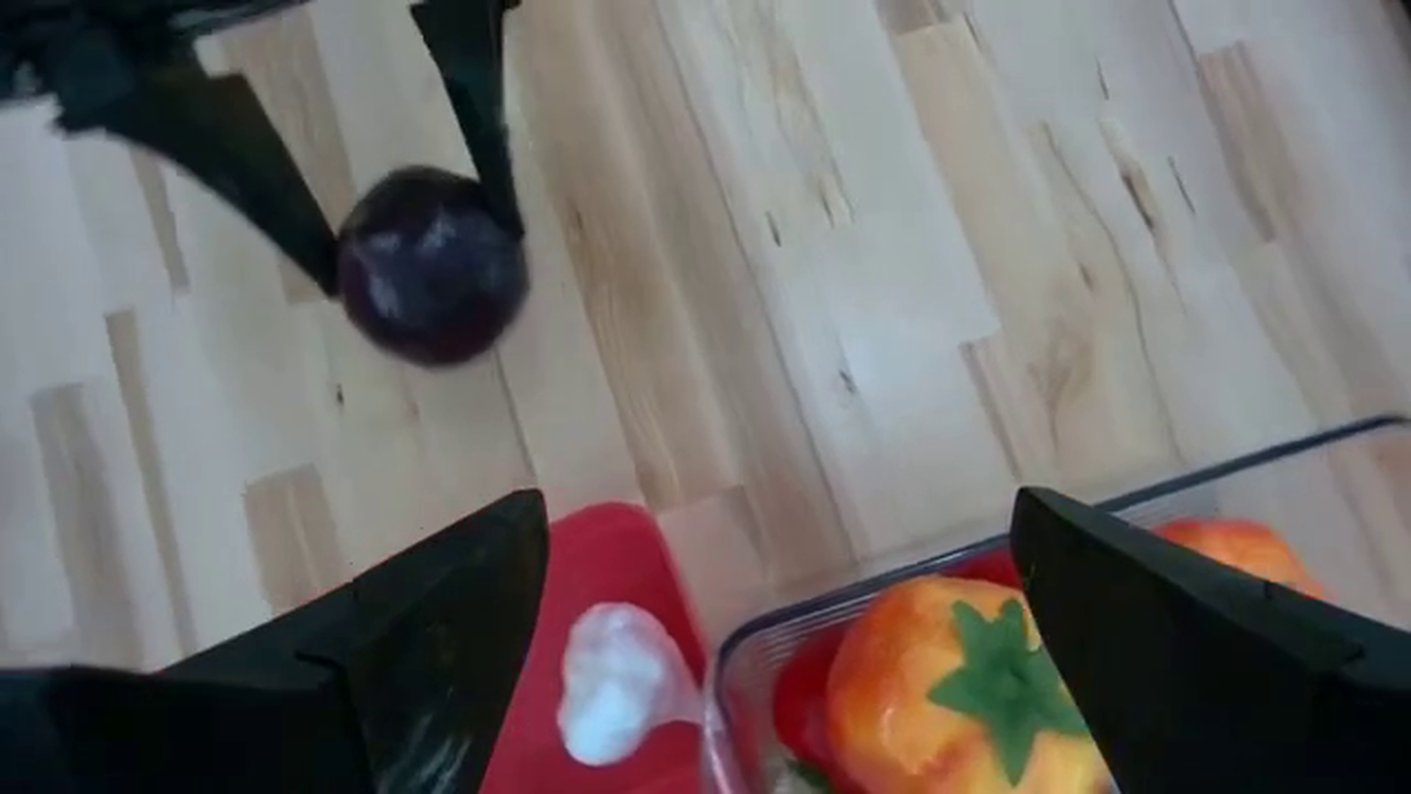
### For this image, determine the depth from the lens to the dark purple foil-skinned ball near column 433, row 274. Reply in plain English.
From the lens, the dark purple foil-skinned ball near column 433, row 274 is about 22.3 cm away.

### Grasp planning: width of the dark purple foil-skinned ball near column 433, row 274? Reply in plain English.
Edge to edge, the dark purple foil-skinned ball near column 433, row 274 spans 6.0 cm.

